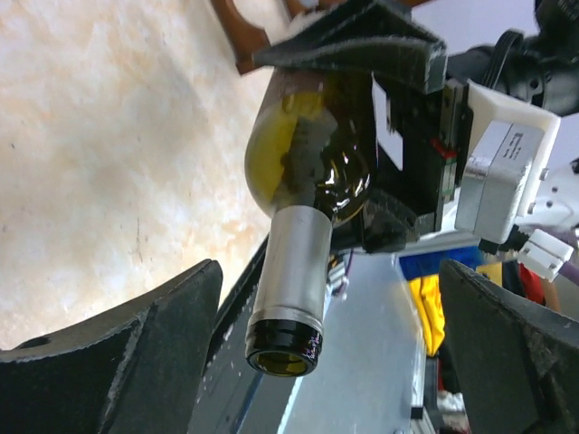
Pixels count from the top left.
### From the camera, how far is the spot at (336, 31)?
Around 0.224 m.

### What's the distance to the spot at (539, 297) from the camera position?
Around 1.273 m.

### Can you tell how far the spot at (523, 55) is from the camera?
Around 0.214 m.

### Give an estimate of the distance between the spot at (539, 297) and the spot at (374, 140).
Around 1.378 m.

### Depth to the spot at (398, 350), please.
Around 0.779 m.

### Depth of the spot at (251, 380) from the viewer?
Around 0.375 m.

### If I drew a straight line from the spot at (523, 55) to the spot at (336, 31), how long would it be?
Around 0.110 m.

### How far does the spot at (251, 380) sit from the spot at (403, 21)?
Around 0.327 m.

